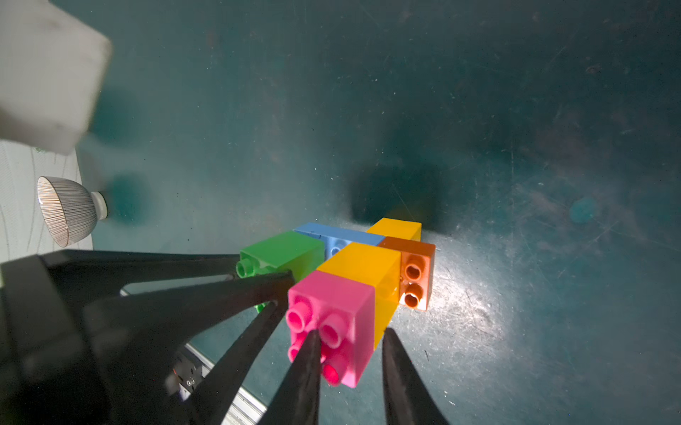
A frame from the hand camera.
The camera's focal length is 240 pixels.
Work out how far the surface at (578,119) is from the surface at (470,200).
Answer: Approximately 6.7 cm.
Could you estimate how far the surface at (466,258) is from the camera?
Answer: 17.2 cm from the camera.
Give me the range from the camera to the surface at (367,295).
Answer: Looks like 9.2 cm.
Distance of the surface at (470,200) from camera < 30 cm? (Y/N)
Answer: Y.
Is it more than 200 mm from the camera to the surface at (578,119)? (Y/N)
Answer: N.
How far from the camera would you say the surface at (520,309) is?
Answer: I'd estimate 16.2 cm.
